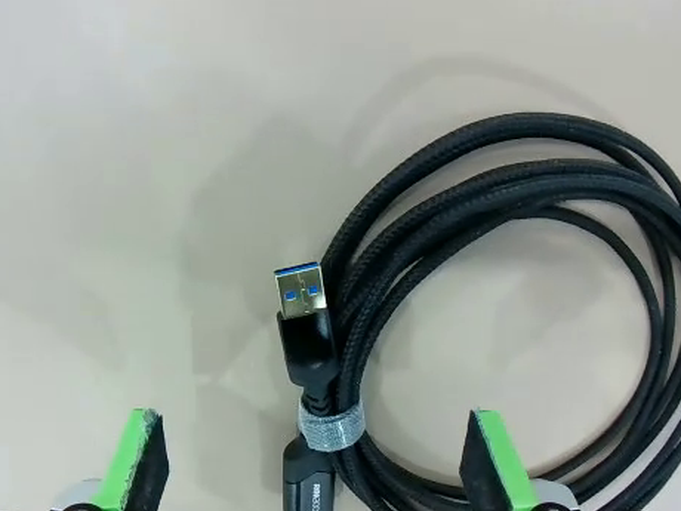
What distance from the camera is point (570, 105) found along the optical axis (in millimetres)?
148

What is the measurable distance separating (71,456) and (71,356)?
4.1cm

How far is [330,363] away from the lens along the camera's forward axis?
0.457 feet

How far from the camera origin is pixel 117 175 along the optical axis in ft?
0.468

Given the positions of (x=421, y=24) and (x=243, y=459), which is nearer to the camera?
(x=421, y=24)

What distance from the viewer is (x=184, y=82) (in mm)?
138

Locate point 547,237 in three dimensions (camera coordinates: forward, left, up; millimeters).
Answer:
(158, -64, 6)

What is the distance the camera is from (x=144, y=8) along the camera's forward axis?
132 mm

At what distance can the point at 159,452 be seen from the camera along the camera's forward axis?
125 millimetres

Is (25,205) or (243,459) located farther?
(243,459)

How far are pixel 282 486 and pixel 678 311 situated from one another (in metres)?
0.152

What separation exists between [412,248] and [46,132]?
0.110 metres

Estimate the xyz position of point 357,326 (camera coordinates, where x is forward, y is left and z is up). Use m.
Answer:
(0.143, -0.005, -0.019)

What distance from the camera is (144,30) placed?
0.133m

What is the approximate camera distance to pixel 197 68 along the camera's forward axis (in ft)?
0.451

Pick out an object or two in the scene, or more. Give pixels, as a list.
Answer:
- coiled black cable (515, 326)

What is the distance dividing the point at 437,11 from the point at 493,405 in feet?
0.411

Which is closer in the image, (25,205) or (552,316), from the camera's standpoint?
(25,205)
